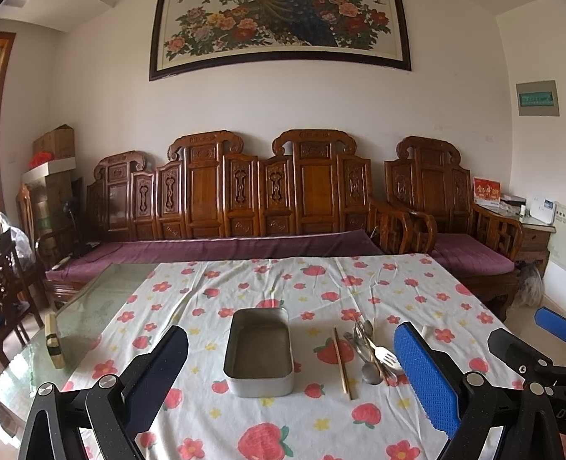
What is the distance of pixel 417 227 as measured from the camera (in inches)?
44.88

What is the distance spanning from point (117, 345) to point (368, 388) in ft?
1.869

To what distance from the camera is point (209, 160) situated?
5.093 feet

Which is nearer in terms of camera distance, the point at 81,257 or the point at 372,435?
the point at 372,435

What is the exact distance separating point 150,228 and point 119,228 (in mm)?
289

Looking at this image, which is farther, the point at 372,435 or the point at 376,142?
the point at 376,142

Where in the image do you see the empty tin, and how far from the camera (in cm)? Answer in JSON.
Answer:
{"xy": [259, 352], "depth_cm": 48.6}

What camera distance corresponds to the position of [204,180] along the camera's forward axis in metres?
1.567

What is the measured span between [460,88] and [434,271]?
1578 millimetres

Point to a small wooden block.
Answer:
(54,340)

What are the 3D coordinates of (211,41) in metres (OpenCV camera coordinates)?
(-0.491, -1.293, 1.356)

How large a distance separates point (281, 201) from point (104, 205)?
1349 mm

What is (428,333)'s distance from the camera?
0.495 meters

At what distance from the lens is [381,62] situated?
1.367 m

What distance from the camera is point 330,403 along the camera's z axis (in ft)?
1.169

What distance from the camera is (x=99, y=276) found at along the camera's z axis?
0.839 meters

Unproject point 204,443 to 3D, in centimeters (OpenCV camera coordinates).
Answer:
(-12.6, 32.2, 27.8)

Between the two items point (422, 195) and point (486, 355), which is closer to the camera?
point (486, 355)

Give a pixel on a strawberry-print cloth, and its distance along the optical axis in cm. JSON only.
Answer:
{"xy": [292, 442], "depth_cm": 28.6}

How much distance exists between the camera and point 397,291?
69.0 cm
